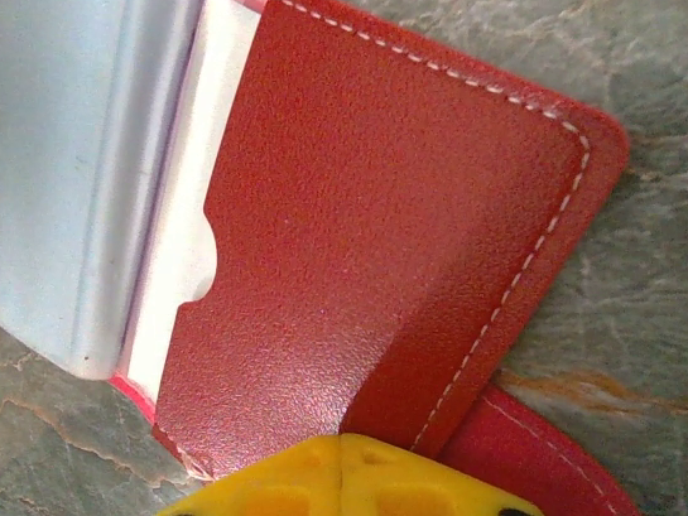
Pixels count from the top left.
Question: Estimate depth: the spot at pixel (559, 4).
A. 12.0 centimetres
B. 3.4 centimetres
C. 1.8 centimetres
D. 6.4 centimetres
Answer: D.

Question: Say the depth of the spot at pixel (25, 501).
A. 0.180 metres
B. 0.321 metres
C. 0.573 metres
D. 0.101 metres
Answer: A.

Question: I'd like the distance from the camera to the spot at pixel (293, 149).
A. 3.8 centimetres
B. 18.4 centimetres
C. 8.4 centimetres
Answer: C.

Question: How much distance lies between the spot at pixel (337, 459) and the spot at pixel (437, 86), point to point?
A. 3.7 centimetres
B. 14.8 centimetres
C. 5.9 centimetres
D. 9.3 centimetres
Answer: C.

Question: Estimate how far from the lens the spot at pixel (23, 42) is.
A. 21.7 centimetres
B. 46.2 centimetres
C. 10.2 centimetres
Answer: C.

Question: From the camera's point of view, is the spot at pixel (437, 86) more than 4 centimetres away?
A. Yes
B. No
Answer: A.

